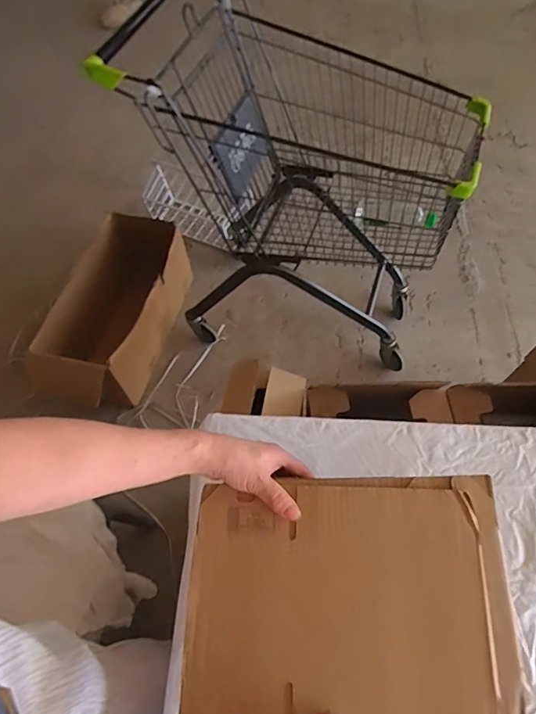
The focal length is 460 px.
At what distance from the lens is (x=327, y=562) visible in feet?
1.513

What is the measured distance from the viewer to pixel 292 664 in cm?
42.7

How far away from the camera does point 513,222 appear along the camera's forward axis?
1.853 metres

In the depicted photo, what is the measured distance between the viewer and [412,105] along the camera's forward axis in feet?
3.615

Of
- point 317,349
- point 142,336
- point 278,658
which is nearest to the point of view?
point 278,658

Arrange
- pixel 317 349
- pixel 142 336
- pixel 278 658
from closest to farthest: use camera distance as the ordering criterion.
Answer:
pixel 278 658, pixel 142 336, pixel 317 349

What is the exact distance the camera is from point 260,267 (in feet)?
4.175

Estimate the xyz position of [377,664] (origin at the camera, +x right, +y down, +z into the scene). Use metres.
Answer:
(0.102, 0.286, 0.417)

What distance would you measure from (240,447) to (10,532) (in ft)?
1.849

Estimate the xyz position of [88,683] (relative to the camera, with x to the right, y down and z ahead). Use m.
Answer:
(-0.200, 0.363, 0.508)

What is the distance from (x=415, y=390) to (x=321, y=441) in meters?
0.207

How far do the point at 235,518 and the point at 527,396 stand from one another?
54.0 cm

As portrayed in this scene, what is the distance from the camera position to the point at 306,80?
1.175 metres

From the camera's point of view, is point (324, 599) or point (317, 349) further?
point (317, 349)

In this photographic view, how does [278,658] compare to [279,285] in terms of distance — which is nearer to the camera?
[278,658]

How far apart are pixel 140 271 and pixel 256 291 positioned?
41.2 cm

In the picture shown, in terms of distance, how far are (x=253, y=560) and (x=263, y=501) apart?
59 mm

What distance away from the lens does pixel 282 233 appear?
1.288 m

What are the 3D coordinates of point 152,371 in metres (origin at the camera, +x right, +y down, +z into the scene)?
(-0.393, 0.052, 1.575)

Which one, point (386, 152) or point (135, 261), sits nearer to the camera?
point (386, 152)

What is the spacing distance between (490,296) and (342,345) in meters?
0.583

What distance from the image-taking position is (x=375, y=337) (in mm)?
1578

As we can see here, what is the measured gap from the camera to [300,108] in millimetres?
1231
